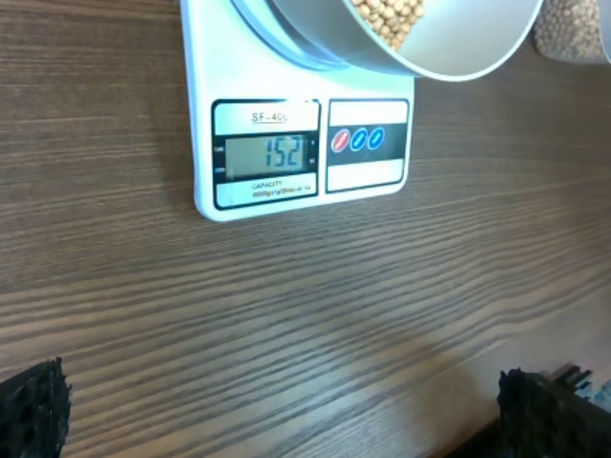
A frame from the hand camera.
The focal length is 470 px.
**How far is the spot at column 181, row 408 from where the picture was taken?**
approx. 10.1 inches

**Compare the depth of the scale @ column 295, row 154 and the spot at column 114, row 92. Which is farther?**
the scale @ column 295, row 154

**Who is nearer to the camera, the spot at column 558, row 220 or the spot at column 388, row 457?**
the spot at column 388, row 457

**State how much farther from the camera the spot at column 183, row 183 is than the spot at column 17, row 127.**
approx. 1.8 inches

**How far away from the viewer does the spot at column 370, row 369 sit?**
approx. 13.5 inches

